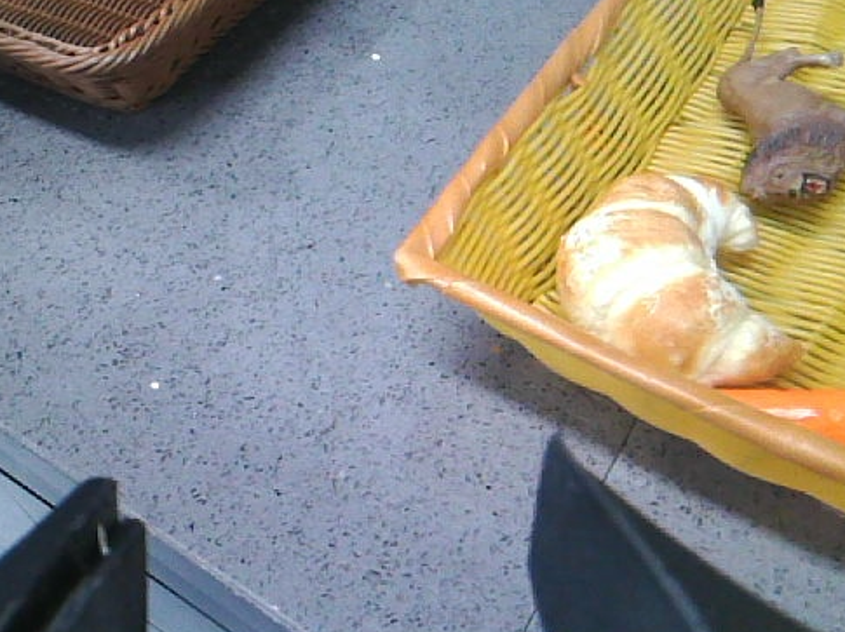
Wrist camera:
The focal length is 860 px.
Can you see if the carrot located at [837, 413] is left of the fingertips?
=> No.
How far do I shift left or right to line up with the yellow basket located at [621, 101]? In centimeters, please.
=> It comes to 13.7 centimeters right.
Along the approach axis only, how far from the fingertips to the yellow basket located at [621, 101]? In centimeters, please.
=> 31.1 centimeters more.
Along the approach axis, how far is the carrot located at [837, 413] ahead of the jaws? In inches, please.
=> Estimated 6.4 inches.
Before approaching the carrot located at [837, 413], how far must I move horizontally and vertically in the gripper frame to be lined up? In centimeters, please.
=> Go 17.1 centimeters right and 6.7 centimeters down.
